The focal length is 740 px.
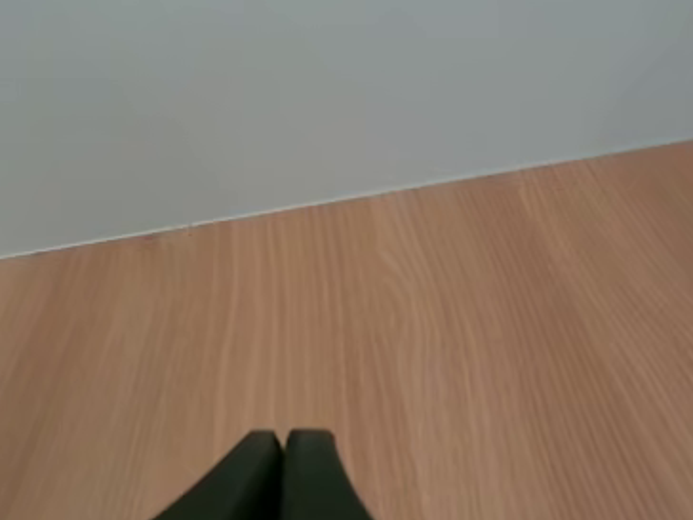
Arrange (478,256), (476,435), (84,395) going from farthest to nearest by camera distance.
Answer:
(478,256) > (84,395) > (476,435)

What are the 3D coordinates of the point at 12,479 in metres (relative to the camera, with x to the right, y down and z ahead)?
(-0.134, 0.088, 0.300)

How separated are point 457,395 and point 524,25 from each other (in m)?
0.21

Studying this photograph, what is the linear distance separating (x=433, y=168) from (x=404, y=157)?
1.9cm

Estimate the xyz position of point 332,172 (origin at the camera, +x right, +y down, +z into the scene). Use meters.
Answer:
(-0.008, -0.051, 0.428)

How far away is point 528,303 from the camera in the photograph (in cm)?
33.5

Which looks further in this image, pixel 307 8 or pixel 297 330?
pixel 307 8

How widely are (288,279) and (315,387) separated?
3.26 inches

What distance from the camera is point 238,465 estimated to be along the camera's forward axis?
0.10m

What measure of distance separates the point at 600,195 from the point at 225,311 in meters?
0.21

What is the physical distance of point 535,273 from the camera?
0.35 metres

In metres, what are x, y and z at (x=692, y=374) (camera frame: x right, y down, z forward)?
(0.136, 0.045, 0.285)

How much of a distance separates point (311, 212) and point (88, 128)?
13.0 cm

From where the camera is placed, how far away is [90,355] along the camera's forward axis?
1.174 feet

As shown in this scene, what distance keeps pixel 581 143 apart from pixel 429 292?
0.487ft

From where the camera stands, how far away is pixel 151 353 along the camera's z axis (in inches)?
13.85

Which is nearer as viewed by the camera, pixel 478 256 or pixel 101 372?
pixel 101 372

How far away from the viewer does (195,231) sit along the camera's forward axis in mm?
437

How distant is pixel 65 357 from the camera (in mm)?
360

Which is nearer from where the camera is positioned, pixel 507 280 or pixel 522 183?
pixel 507 280

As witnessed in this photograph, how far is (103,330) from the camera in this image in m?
0.37

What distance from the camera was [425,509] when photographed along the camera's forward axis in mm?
256

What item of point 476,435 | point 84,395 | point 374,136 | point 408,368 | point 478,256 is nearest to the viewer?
point 476,435
